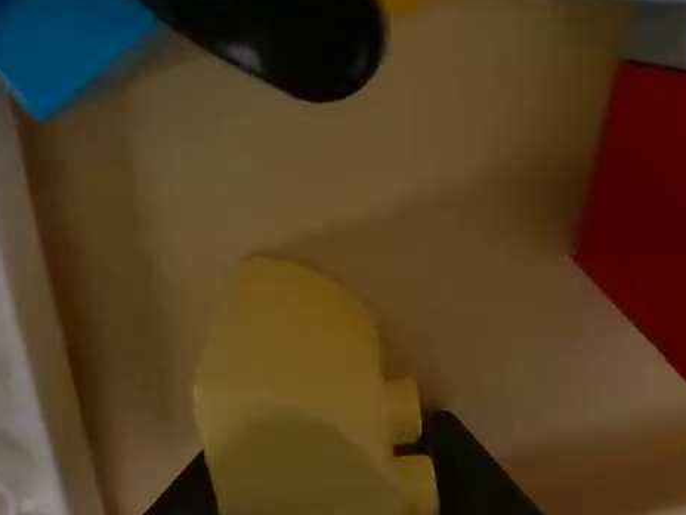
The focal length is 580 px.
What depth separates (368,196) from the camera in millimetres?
80

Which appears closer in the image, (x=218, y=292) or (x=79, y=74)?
(x=79, y=74)

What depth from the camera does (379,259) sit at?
84 mm

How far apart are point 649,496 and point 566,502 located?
0.043 feet

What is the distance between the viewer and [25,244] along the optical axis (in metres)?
0.07

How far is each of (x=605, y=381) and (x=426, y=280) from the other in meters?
0.03

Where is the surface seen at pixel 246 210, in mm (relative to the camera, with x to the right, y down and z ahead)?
(-14, -7, 81)

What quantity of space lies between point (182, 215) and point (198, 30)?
3.5 centimetres

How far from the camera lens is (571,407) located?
93mm

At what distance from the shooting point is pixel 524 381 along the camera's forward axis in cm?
9.1

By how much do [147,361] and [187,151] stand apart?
0.03 metres

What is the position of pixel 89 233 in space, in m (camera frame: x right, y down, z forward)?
(-0.037, -0.004, 0.083)

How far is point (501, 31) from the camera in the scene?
0.235 ft

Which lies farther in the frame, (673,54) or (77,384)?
(77,384)

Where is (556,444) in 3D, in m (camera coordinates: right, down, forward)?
(0.035, 0.031, 0.096)

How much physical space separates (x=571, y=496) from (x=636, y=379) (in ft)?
0.08

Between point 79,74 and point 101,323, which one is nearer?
point 79,74

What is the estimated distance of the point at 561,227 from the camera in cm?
8.2

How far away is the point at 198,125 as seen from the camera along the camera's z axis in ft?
0.25

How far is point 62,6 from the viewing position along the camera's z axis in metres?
0.05

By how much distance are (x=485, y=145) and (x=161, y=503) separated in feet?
0.20
